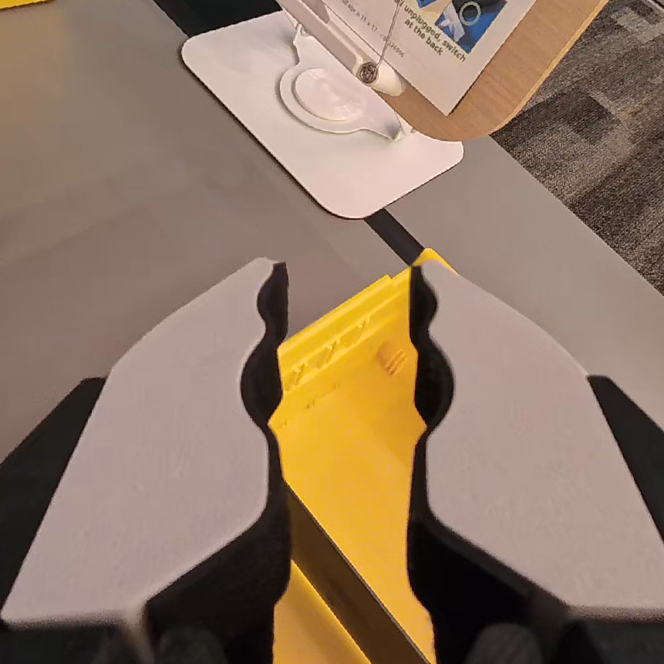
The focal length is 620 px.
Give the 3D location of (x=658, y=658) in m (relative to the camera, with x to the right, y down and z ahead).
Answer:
(0.031, 0.031, 0.060)

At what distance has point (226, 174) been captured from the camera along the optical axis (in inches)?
18.57

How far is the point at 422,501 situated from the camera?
0.076m

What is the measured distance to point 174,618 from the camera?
0.220 ft

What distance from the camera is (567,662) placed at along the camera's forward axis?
0.213 feet

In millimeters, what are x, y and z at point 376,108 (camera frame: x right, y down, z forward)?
(40, -200, 540)

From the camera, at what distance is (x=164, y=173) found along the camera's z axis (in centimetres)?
45.9

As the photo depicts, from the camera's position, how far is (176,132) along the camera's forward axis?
48.2 centimetres

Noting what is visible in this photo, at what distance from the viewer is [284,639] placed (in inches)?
13.02

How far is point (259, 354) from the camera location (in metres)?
0.101

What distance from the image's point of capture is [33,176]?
0.430 m

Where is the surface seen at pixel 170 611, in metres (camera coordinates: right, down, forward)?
(-0.017, 0.029, 0.067)
